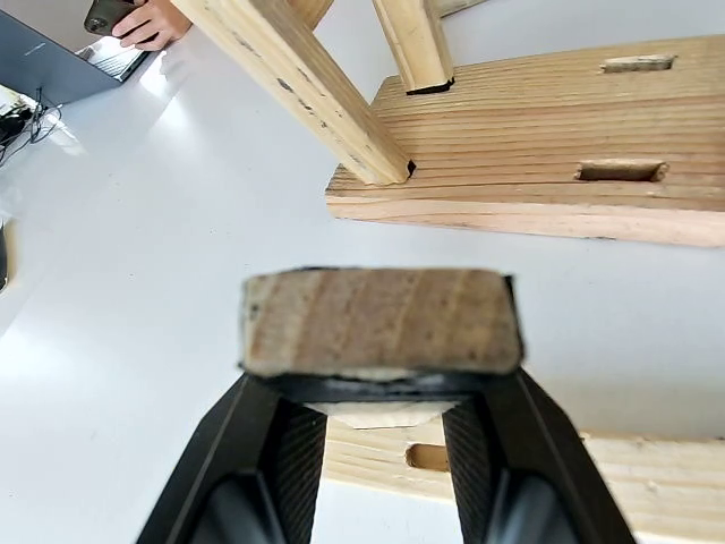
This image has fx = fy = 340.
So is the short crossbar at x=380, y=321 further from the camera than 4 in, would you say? No.
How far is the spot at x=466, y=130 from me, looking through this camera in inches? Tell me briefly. 9.0 in or so.
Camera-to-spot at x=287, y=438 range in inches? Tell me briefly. About 2.5 in.
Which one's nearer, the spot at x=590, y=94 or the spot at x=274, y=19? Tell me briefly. The closer one is the spot at x=274, y=19.
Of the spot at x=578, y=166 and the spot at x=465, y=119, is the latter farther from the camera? Yes.
